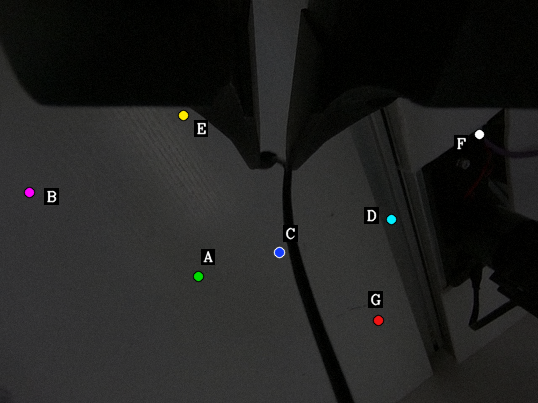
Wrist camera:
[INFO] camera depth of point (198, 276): 11.3 in
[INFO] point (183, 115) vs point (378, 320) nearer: point (183, 115)
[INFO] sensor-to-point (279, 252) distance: 12.1 in
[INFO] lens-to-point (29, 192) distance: 8.3 in
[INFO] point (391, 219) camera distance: 13.8 in
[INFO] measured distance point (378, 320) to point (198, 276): 9.9 in
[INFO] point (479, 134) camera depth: 13.1 in
